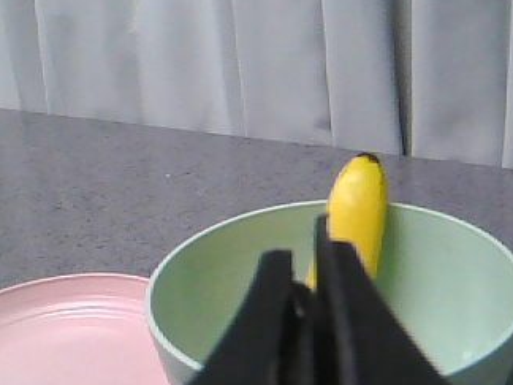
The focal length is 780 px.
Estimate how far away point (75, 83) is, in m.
1.054
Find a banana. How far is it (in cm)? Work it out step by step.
Location: (358, 197)
Endpoints: (326, 208), (386, 217)
Size in the image = √((386 − 326)² + (217 − 208)²) = 61 px
True size ≈ 3.7 cm
Distance from the camera = focal length × true size ÷ size in the image = 780 × 3.7 ÷ 61 = 47.3 cm
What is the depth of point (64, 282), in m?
0.570
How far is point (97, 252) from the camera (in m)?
0.675
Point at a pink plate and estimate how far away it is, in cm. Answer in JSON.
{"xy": [27, 384], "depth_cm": 49.4}
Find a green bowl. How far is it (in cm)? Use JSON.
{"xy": [450, 281], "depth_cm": 47.1}
